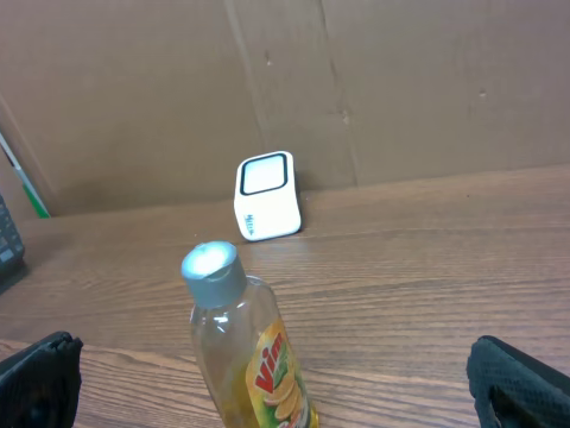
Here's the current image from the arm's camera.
[request] Pixel x=45, y=177 is how far from the camera? [cm] A rough figure will do. Leave out the unit.
[reply] 93
[request] Give the depth of pixel x=181, y=81 relative to the camera. [cm] A rough figure will do. Leave out the unit.
[reply] 66
[request] In the actual world, pixel x=181, y=81 is how far from pixel x=335, y=126? [cm] A rough figure will do. Leave out the unit.
[reply] 28
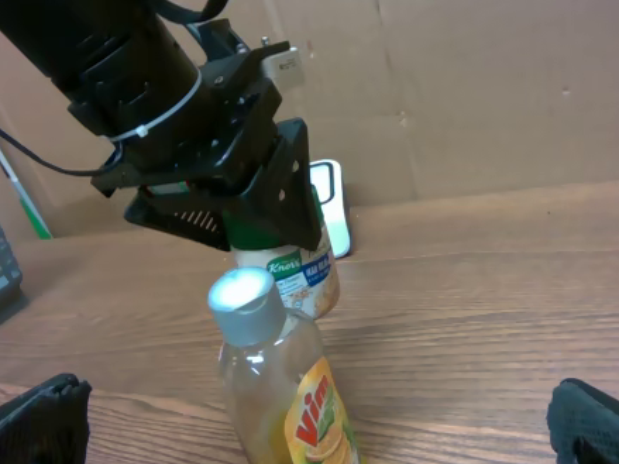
[request] Pixel x=341, y=105 is how far from the camera? [cm] A rough figure will do. Leave out the unit.
[reply] 61
[request] Give the depth of pixel x=299, y=203 relative to the camera. [cm] A rough figure will do. Leave out the unit.
[reply] 27
[request] In the actual world, pixel x=566, y=279 is how far from pixel x=553, y=299? [cm] A rough figure will do. Leave out the unit.
[reply] 3
